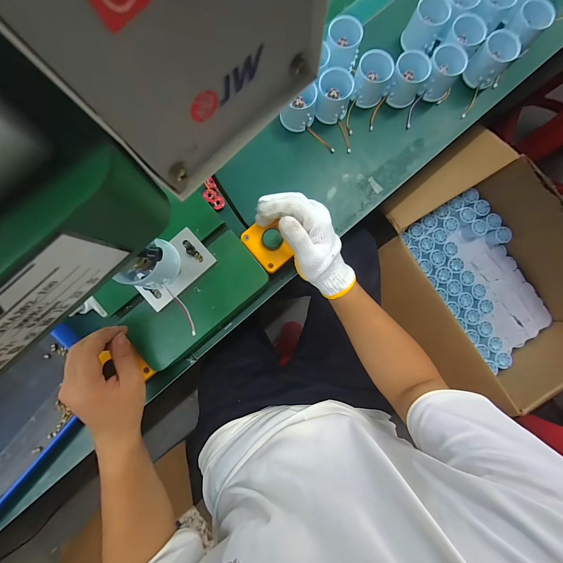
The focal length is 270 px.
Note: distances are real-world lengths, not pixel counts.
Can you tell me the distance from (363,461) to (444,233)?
852mm

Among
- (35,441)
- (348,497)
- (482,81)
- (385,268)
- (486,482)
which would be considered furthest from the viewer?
(385,268)

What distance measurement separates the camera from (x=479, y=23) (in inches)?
16.04

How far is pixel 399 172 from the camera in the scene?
0.44 m

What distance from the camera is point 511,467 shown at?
9.00 inches

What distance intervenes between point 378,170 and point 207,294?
13.20 inches

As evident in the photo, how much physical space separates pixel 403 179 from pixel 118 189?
458mm

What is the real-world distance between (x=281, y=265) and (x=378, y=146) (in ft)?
0.88

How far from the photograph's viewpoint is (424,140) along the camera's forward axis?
1.448 feet

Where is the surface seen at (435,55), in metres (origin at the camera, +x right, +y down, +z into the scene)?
(0.234, -0.344, 0.407)

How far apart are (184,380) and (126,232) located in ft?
3.72

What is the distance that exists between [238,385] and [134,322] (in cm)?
27.0

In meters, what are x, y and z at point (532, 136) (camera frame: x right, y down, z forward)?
(0.965, -0.558, 1.030)

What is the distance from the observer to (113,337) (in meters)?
0.30

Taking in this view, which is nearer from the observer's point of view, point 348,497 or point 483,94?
point 348,497

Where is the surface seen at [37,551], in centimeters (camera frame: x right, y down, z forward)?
(-95.7, 106.0, 105.0)

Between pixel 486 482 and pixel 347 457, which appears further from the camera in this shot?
pixel 347 457

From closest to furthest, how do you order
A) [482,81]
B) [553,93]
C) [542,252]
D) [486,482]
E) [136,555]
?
[486,482] < [136,555] < [482,81] < [542,252] < [553,93]

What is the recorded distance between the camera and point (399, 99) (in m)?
0.44

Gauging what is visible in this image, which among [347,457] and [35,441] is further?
[35,441]

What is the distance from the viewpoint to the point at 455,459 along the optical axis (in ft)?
0.87

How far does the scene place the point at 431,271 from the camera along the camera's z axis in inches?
35.87

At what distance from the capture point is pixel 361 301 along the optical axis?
38.2 centimetres
